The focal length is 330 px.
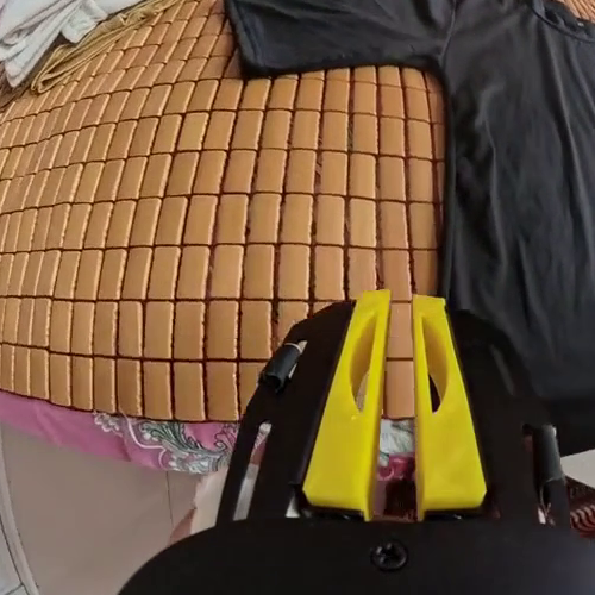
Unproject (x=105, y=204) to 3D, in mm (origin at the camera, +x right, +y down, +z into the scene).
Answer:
(-186, -83, 293)

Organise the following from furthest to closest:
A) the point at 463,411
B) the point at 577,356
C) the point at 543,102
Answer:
1. the point at 543,102
2. the point at 577,356
3. the point at 463,411

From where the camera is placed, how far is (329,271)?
261 mm

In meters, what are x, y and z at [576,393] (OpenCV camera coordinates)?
(0.247, 0.092, 0.225)

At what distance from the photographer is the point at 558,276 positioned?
0.800 ft

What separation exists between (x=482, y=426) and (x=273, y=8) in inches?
18.64

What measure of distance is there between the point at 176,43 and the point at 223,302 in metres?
0.333

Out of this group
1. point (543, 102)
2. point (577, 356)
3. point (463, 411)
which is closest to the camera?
point (463, 411)

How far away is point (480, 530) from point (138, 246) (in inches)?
11.89

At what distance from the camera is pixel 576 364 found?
8.98 inches

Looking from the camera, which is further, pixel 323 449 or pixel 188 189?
pixel 188 189

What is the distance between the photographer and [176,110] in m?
0.305

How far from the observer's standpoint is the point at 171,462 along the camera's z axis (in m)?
0.275

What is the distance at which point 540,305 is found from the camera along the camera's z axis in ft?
0.790

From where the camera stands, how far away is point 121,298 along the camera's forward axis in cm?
27.2

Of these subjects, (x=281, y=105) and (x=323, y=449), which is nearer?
(x=323, y=449)

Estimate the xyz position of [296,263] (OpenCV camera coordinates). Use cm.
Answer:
(-0.1, -2.6, 26.4)

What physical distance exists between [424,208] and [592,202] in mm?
205

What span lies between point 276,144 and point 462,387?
0.273 metres

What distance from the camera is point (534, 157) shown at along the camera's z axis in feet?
0.886

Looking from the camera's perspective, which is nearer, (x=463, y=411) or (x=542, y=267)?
(x=463, y=411)

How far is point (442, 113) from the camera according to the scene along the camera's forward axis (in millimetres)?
289

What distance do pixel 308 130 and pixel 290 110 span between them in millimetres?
32
